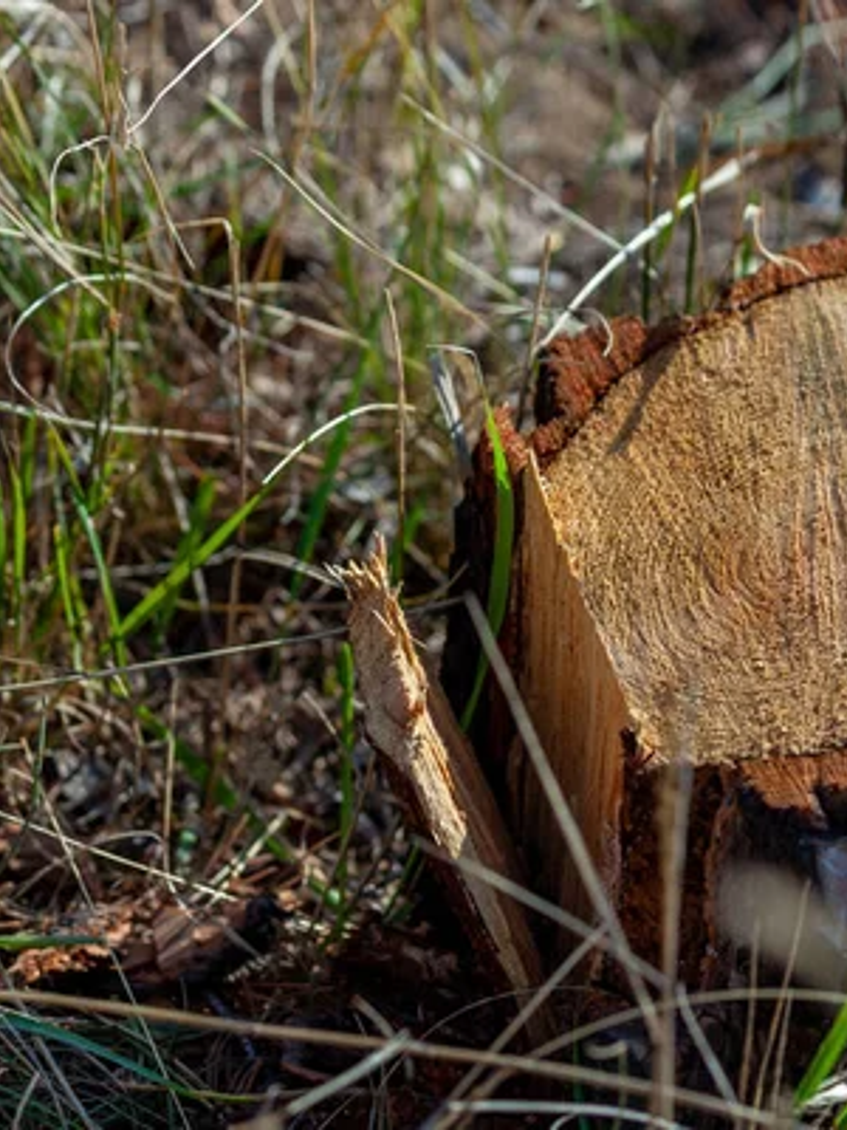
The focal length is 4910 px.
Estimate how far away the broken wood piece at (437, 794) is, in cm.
156.0
